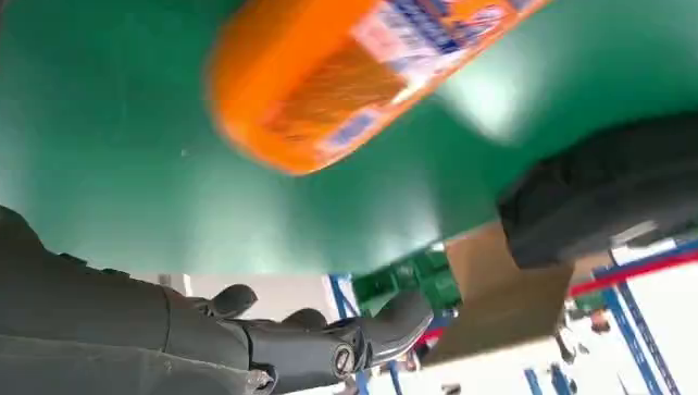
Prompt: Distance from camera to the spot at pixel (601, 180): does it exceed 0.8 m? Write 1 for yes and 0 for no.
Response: 0

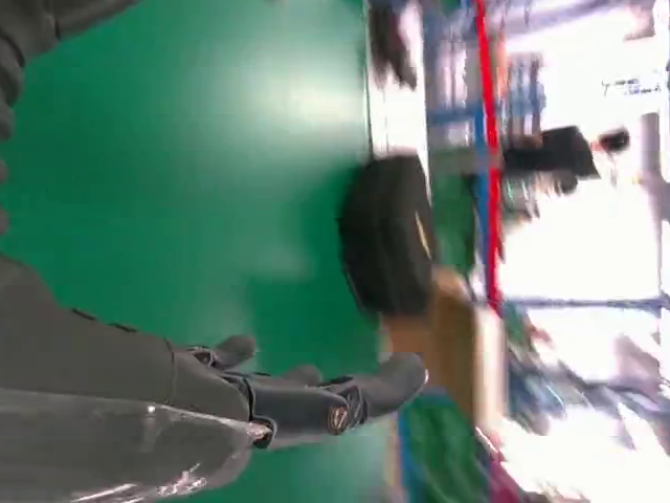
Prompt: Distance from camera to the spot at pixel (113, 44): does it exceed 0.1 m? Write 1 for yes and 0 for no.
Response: 1

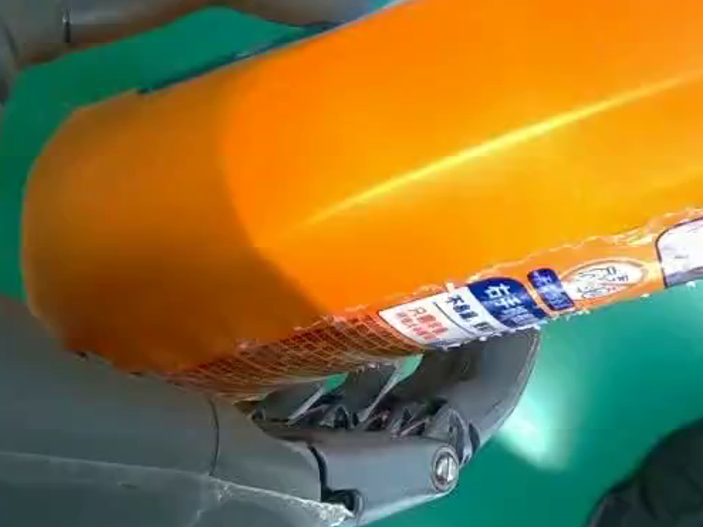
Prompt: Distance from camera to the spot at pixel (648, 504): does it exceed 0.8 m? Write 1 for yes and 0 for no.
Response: 0

